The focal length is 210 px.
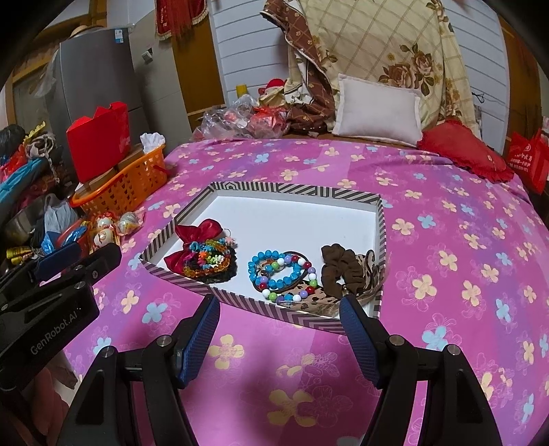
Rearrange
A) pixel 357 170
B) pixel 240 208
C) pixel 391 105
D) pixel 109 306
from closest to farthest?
1. pixel 109 306
2. pixel 240 208
3. pixel 357 170
4. pixel 391 105

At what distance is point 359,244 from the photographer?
0.29 m

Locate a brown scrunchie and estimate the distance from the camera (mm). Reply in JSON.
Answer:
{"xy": [343, 271], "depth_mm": 223}

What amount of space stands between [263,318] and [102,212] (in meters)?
0.48

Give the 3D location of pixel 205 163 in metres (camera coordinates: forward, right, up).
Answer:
(0.624, -0.231, 0.260)

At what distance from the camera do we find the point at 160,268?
25.6 centimetres

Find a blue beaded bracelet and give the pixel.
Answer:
(275, 269)

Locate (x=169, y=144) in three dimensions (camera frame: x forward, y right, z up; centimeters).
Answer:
(141.9, -86.3, 80.4)

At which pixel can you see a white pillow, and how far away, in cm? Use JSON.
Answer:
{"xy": [377, 110], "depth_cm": 71.7}

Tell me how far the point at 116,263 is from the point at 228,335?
14.3 cm

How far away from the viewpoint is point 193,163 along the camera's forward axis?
2.094 feet

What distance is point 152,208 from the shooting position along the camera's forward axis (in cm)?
46.5

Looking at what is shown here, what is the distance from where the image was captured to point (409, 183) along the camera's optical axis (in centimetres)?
40.7

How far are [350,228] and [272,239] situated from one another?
0.402 ft

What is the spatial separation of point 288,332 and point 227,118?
101.5cm

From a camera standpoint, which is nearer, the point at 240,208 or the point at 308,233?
the point at 308,233

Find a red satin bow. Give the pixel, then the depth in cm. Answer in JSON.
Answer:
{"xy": [191, 237], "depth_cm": 31.7}

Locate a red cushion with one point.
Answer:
(460,151)

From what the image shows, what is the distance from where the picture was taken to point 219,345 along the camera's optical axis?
0.21 meters

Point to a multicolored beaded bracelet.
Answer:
[209,262]

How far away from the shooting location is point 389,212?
0.34 metres

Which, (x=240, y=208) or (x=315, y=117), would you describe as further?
(x=315, y=117)

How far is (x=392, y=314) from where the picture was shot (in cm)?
20.5
